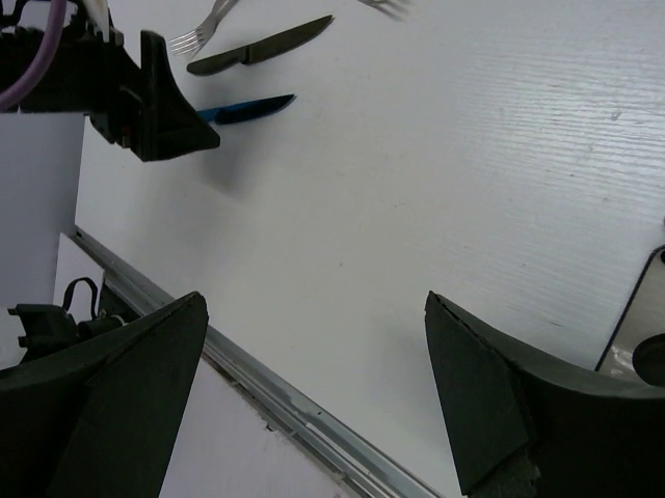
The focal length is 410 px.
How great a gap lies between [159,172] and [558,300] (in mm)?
486

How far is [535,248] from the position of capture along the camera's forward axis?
0.859 ft

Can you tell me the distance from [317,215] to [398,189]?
0.085 m

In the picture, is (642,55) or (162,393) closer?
(162,393)

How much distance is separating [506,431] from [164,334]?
0.287 feet

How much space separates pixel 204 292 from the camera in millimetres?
484

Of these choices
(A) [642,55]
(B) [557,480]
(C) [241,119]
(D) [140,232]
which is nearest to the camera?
(B) [557,480]

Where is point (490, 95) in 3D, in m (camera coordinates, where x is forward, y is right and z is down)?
(0.276, 0.108, -0.109)

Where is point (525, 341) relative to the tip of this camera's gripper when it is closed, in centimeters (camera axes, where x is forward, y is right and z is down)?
(11.7, 13.3, 4.1)

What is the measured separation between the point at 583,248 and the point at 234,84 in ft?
1.213

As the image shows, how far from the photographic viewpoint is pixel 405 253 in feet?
1.047

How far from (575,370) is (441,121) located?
0.823 ft

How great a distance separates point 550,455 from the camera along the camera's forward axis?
6.5cm

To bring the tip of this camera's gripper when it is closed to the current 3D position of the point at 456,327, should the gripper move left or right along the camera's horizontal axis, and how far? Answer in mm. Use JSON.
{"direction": "right", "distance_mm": 41}

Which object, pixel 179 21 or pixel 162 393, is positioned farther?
pixel 179 21

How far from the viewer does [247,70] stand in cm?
42.4

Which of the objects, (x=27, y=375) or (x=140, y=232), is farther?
(x=140, y=232)

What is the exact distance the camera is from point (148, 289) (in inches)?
22.31

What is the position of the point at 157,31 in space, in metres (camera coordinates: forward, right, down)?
(0.530, -0.231, -0.294)

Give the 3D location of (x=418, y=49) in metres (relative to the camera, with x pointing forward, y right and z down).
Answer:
(0.307, 0.065, -0.157)

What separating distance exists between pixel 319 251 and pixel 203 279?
7.20 inches

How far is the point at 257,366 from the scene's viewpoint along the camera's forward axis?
0.431 metres

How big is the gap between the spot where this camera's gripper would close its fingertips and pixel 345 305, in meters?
0.209

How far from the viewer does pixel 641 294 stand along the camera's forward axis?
0.743 ft

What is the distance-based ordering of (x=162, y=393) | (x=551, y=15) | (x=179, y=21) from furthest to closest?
(x=179, y=21) → (x=551, y=15) → (x=162, y=393)

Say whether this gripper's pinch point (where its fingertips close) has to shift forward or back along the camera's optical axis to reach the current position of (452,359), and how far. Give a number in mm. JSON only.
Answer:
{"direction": "back", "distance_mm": 33}

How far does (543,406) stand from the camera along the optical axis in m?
0.067
